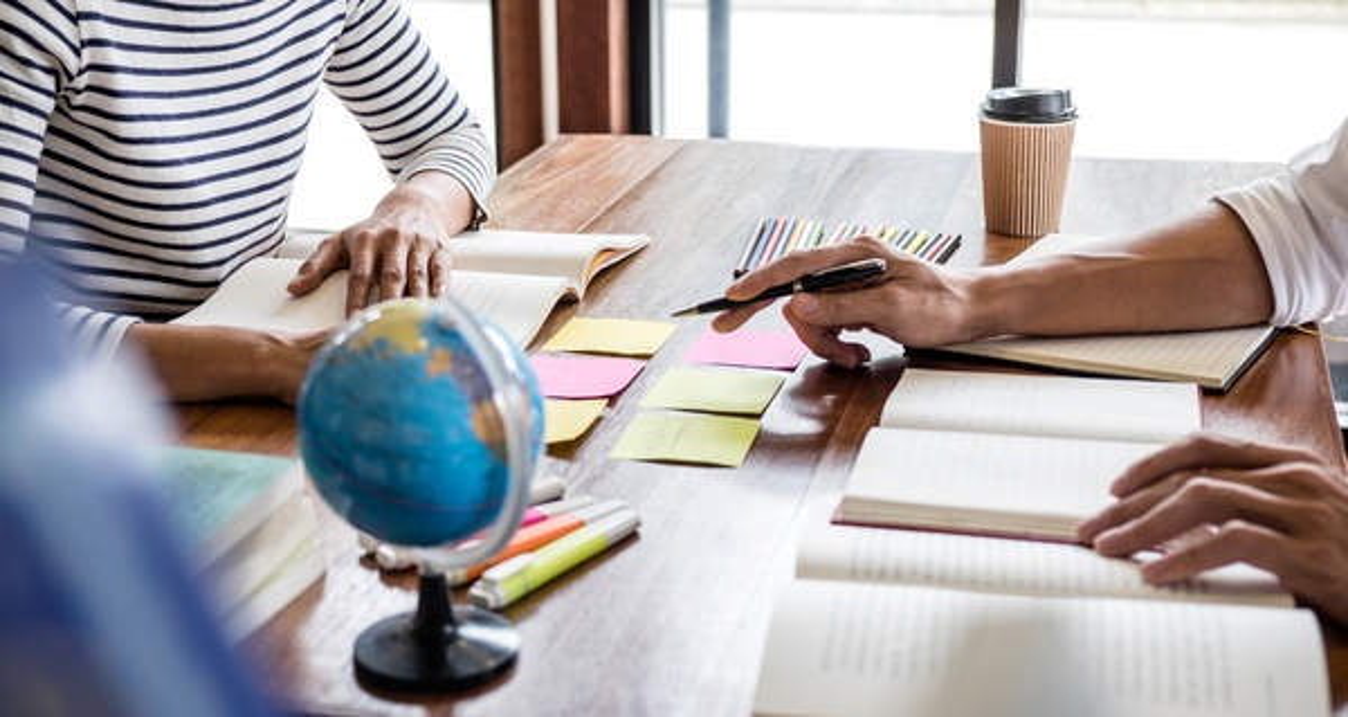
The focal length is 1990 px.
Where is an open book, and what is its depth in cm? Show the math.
Pixel: (475, 279)
Opposite edges: (178, 320), (650, 239)
Span in the image = sqrt((650 - 178)^2 + (320 - 239)^2) = 479 px
Actual span: about 32.5 cm
Distance from the camera = focal length * actual span / span in the image = 1990 * 32.5 / 479 = 135.0 cm
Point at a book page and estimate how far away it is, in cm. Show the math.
Pixel: (1012, 565)
Opposite edges: (800, 547), (1290, 596)
Span in the image = sqrt((1290 - 800)^2 + (596 - 547)^2) = 492 px
Actual span: about 23.4 cm
Distance from the camera = focal length * actual span / span in the image = 1990 * 23.4 / 492 = 94.6 cm
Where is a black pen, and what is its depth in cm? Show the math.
Pixel: (798, 286)
Opposite edges: (675, 315), (884, 264)
Span in the image = sqrt((884 - 675)^2 + (315 - 264)^2) = 215 px
Actual span: about 13.3 cm
Distance from the camera = focal length * actual span / span in the image = 1990 * 13.3 / 215 = 123.1 cm
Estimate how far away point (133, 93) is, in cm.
135.4
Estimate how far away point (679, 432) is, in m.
1.128
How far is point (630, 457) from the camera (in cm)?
109.8
